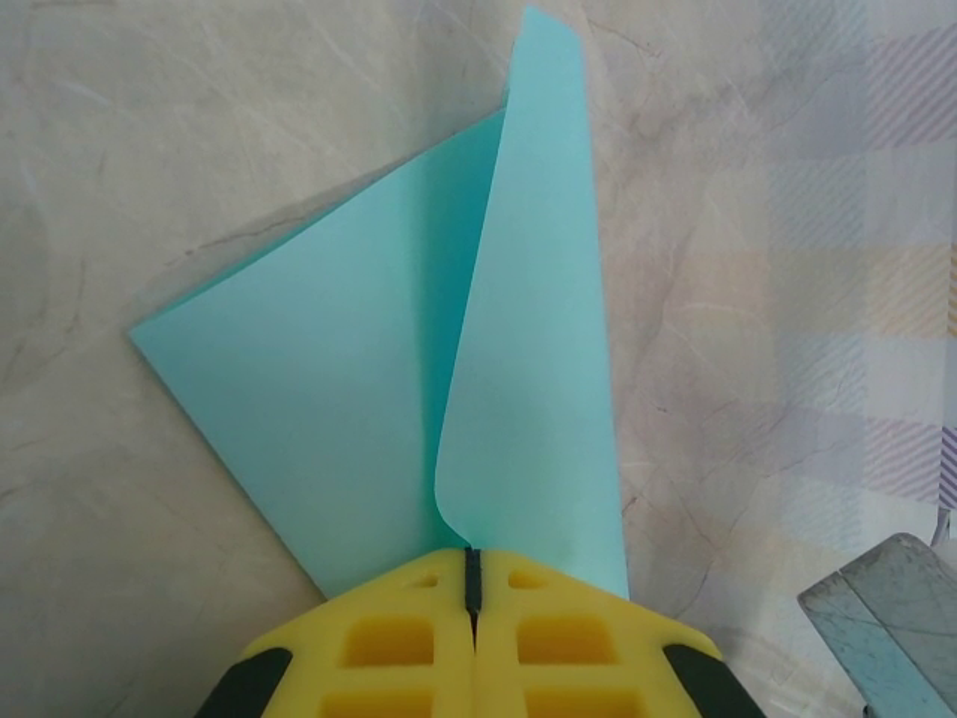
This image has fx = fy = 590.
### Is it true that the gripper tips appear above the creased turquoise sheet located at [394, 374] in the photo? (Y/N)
N

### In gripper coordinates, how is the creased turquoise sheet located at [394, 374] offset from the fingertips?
left 0.5 in, up 1.4 in, forward 0.2 in

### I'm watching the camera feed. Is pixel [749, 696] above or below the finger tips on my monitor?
below

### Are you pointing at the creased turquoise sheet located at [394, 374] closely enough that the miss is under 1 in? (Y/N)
N

